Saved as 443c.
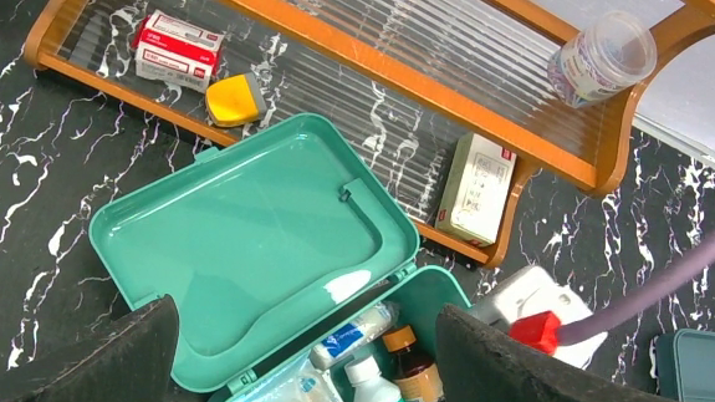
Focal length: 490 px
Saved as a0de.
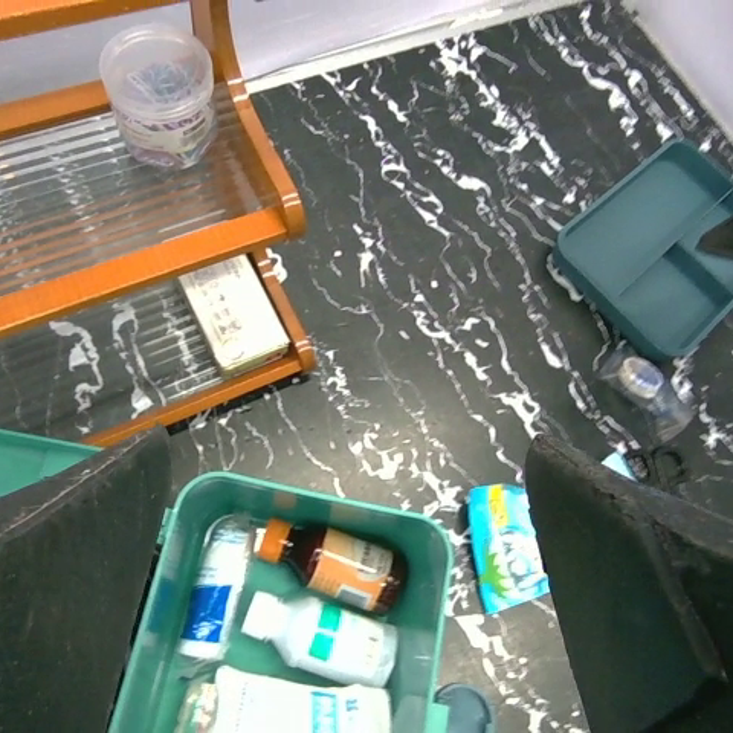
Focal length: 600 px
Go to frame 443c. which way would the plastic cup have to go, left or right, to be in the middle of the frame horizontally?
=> left
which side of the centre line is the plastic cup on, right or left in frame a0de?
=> left
